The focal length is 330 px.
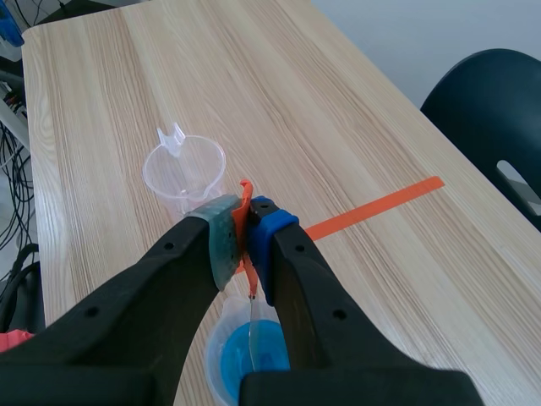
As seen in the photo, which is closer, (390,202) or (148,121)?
(390,202)

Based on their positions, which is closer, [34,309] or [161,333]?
[161,333]

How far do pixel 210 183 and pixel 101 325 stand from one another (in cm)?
40.4

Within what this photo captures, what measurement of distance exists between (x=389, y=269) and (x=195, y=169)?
28.2cm

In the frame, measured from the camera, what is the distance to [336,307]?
0.223ft

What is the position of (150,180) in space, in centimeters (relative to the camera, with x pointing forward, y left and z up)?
(36.9, 14.1, 2.3)

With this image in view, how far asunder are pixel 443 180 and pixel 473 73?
0.22 meters

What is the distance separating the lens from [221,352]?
34.9 centimetres

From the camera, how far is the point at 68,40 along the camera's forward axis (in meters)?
0.64

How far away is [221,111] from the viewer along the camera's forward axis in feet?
1.76

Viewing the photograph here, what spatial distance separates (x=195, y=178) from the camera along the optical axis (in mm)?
465

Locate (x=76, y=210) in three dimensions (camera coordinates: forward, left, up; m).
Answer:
(0.441, 0.268, -0.012)

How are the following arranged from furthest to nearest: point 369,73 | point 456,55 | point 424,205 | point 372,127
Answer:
point 456,55
point 369,73
point 372,127
point 424,205

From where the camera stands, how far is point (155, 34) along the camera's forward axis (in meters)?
0.65

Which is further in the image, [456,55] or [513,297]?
[456,55]

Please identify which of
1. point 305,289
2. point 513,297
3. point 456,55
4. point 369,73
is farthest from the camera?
point 456,55

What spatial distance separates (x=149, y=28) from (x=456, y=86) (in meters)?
0.59

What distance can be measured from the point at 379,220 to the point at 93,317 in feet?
1.32

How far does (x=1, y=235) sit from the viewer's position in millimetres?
1256

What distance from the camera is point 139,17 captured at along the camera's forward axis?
0.68 m

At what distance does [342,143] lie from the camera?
497 mm

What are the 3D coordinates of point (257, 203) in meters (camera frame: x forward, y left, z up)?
(0.119, 0.007, -0.001)

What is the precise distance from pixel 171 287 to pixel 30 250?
77.8cm
